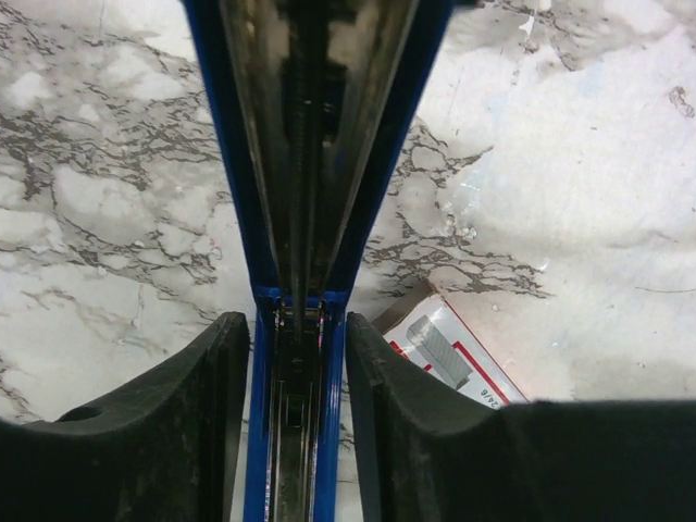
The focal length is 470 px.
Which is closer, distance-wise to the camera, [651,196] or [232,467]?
[232,467]

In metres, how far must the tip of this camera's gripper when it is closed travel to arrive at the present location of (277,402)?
0.028

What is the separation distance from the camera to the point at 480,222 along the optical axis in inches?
6.92

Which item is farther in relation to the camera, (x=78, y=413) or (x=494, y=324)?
(x=494, y=324)

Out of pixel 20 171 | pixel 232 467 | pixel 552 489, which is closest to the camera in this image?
pixel 552 489

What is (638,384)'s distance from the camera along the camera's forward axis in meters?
0.186

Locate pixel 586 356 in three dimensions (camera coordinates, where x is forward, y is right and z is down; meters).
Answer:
(0.184, 0.089, 0.036)

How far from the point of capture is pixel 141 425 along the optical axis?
6.1 centimetres

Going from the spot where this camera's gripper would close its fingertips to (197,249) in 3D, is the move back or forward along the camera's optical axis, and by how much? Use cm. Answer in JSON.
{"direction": "forward", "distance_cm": 2.1}

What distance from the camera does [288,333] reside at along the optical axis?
5.69 inches

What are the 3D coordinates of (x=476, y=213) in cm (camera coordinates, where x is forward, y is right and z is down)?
(17.5, 4.6, -1.7)

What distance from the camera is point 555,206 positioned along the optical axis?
6.97 inches

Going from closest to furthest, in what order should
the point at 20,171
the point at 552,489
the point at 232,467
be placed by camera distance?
the point at 552,489 < the point at 232,467 < the point at 20,171

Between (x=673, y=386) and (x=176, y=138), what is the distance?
0.680ft

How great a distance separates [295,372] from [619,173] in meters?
0.136

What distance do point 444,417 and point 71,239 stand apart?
0.154 meters

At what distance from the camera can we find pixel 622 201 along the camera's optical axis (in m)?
0.179

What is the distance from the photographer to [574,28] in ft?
0.562

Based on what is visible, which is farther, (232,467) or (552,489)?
(232,467)

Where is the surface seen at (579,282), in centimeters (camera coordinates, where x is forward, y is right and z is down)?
(18.1, 8.5, 0.8)

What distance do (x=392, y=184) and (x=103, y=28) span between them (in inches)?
4.57

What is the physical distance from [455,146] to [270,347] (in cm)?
9.6

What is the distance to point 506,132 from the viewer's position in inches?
6.82

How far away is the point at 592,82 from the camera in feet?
0.569

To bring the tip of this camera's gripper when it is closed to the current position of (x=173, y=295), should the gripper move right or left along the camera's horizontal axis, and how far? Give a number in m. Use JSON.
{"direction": "left", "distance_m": 0.048}

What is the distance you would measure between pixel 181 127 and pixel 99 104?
3.0cm

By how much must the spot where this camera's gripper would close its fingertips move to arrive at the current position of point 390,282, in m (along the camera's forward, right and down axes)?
(0.027, 0.032, -0.012)
